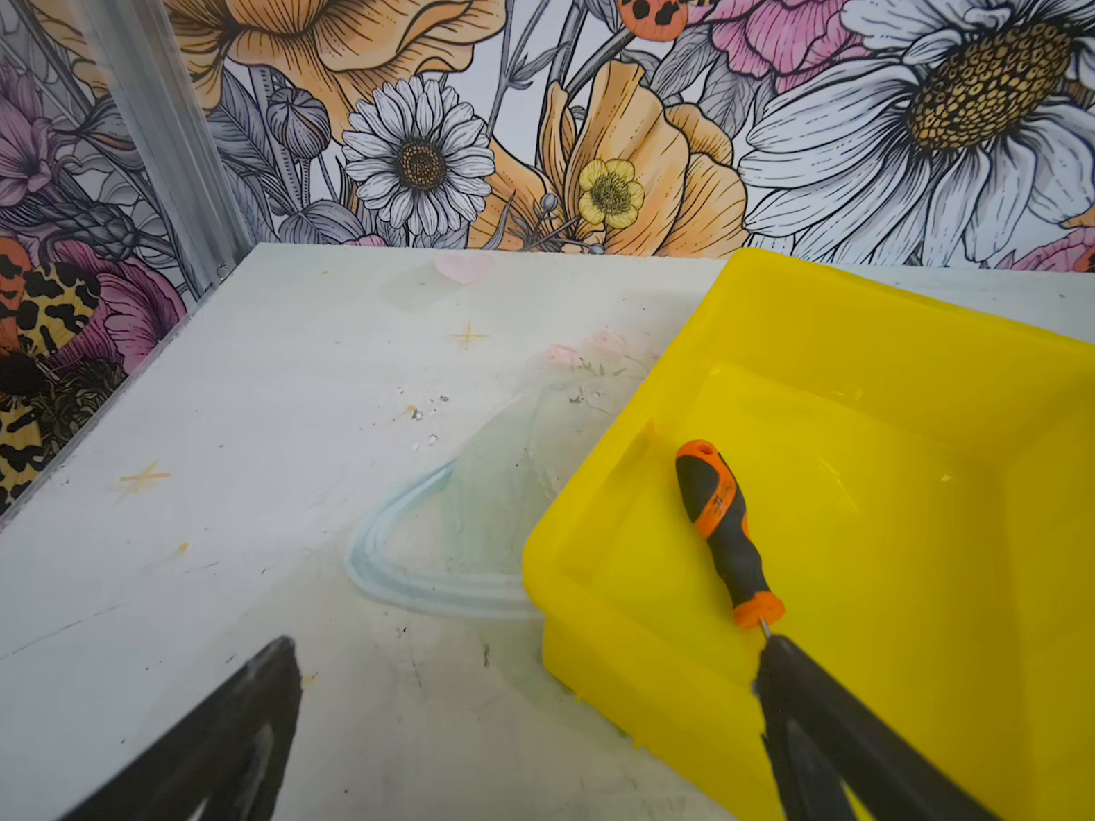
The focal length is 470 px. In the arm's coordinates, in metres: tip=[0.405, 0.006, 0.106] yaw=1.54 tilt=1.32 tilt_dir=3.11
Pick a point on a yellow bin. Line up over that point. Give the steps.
Yellow bin: pixel (985, 530)
Spot straight below the gripper: (520, 794)
Gap right in the image ≈ 0.231 m
Gap up in the image ≈ 0.096 m
Image right, in the arm's axes = (cos(yaw), sin(yaw)) = (cos(1.54), sin(1.54)) = (0.031, 1.000)
Image up, in the arm's axes = (-sin(yaw), cos(yaw)) = (-1.000, 0.031)
Move = gap right × image right + gap up × image up = 0.231 × (0.031, 1.000) + 0.096 × (-1.000, 0.031) = (-0.089, 0.234) m
New position = tip + move = (0.405, 0.006) + (-0.089, 0.234) = (0.316, 0.240) m
Length of the move = √((-0.089)² + 0.234²) = 0.250 m
Lined up before the move (within 0.02 m)? 0.250 ≥ 0.02, so no
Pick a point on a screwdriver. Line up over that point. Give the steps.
Screwdriver: pixel (711, 493)
Spot straight below the gripper: (520, 794)
Gap right in the image ≈ 0.086 m
Gap up in the image ≈ 0.097 m
Image right, in the arm's axes = (cos(yaw), sin(yaw)) = (cos(1.54), sin(1.54)) = (0.031, 1.000)
Image up, in the arm's axes = (-sin(yaw), cos(yaw)) = (-1.000, 0.031)
Move = gap right × image right + gap up × image up = 0.086 × (0.031, 1.000) + 0.097 × (-1.000, 0.031) = (-0.094, 0.089) m
New position = tip + move = (0.405, 0.006) + (-0.094, 0.089) = (0.311, 0.095) m
Length of the move = √((-0.094)² + 0.089²) = 0.129 m
Lined up before the move (within 0.02 m)? 0.129 ≥ 0.02, so no
